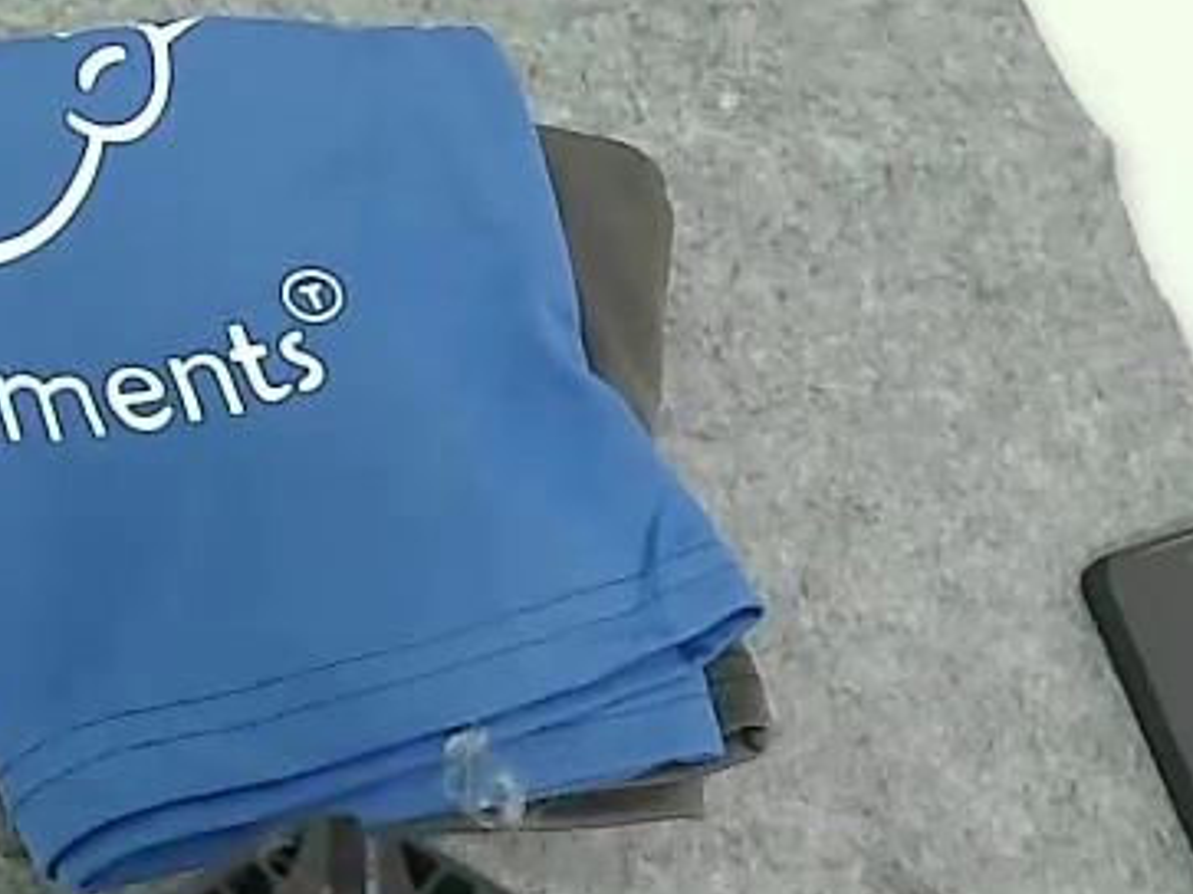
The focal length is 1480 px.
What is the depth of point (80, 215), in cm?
28.5
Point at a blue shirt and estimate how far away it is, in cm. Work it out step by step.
Position in the image: (284, 491)
Opposite edges: (182, 21), (402, 816)
Span in the image = √((402 − 182)² + (816 − 21)²) = 825 px
True span ≈ 16.7 cm
Depth = focal length × true span ÷ span in the image = 1480 × 16.7 ÷ 825 = 30.0 cm
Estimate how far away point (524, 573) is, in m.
0.287
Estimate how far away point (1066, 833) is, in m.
0.391
